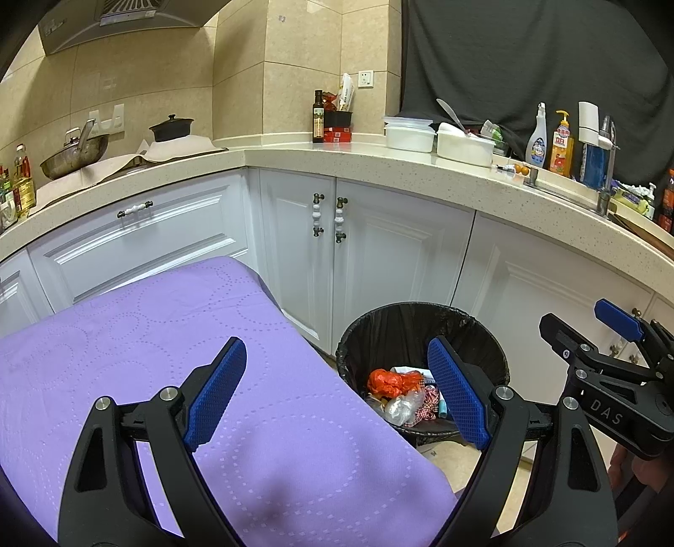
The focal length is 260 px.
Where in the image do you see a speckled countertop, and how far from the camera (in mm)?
(379, 168), 490 mm

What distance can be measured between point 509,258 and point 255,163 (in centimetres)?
75.5

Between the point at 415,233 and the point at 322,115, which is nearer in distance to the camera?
the point at 415,233

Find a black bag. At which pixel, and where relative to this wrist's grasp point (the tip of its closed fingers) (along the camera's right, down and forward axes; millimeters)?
[421, 324], offset (161, 67, 347)

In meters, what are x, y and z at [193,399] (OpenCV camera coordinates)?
(-0.047, 0.042, 0.067)

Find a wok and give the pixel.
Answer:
(76, 156)

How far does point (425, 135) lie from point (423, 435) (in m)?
0.82

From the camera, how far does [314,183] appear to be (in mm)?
654

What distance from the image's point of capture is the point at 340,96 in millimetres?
969

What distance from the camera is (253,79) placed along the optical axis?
0.79 metres

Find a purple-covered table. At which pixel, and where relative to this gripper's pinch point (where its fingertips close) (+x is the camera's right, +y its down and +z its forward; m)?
(169, 337), offset (-0.215, 0.048, 0.141)

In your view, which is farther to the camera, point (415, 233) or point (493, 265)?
point (415, 233)

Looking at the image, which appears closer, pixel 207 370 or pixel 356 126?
pixel 207 370

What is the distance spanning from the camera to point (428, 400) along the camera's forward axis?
418mm

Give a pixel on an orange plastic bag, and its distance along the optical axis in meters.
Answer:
(390, 381), 0.411 meters

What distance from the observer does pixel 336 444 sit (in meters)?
0.18

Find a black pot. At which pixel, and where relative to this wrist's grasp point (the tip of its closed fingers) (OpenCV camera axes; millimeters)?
[171,128], offset (-639, -582, 597)

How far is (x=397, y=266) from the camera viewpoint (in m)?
0.59

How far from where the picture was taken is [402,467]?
6.47 inches

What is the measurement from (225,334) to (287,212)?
0.55 meters

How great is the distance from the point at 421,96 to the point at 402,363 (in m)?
1.06

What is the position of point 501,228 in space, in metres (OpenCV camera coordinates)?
(0.294, -0.080, 0.401)

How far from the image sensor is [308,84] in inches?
35.88
